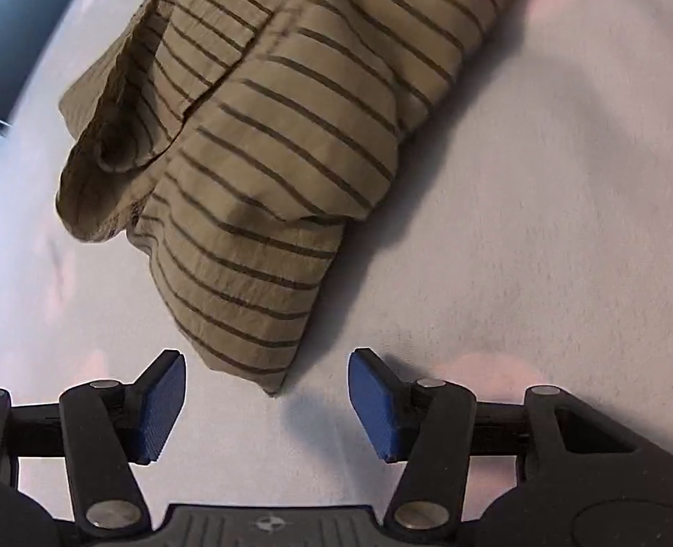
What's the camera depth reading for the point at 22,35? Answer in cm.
180.6 cm
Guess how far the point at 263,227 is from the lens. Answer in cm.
15.1 cm
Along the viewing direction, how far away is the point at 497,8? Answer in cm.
15.4 cm
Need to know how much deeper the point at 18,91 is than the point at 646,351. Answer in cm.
181.2 cm
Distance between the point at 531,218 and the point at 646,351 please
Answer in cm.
5.1 cm
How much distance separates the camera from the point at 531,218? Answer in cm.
14.1 cm
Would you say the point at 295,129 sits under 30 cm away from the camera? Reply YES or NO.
YES
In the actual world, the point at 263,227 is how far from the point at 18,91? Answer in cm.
238.1 cm
